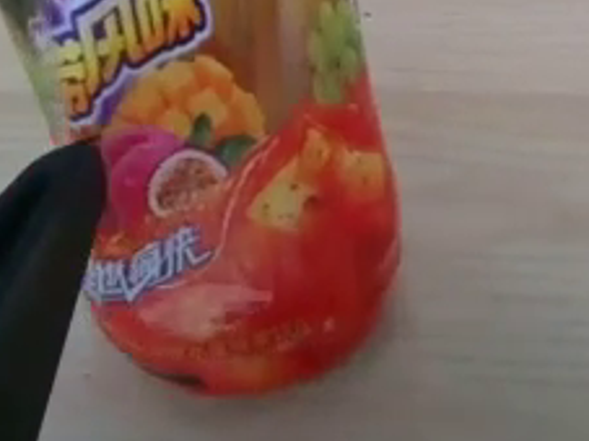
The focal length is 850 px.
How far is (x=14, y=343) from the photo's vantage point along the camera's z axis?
0.299 ft

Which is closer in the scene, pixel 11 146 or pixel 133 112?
pixel 133 112

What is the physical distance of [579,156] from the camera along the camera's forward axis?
197 millimetres

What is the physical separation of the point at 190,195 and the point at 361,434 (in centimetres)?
5.1

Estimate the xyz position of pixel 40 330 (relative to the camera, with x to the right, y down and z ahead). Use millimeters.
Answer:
(-28, 12, 98)

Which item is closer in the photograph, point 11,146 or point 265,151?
point 265,151

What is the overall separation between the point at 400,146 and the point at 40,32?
0.353 feet

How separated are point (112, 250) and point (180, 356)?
0.02 meters

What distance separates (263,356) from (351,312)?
1.8cm

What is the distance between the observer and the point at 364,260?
0.16 metres

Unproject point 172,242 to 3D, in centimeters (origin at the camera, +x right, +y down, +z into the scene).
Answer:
(-2.0, 0.4, 14.5)

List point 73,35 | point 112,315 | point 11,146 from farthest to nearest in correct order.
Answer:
point 11,146 > point 112,315 > point 73,35

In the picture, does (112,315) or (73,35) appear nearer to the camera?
(73,35)

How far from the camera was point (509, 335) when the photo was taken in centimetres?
16.0

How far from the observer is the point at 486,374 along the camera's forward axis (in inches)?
6.06

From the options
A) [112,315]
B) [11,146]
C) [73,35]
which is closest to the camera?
[73,35]

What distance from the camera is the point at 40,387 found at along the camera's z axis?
0.10 metres

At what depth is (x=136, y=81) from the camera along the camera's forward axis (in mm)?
128

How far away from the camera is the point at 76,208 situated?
4.35 inches

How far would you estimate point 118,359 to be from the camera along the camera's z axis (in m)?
0.17

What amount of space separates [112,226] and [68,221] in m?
0.04

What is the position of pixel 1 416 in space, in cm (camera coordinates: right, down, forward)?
(-2.9, 1.9, 8.8)

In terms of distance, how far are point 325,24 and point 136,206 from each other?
0.140 feet
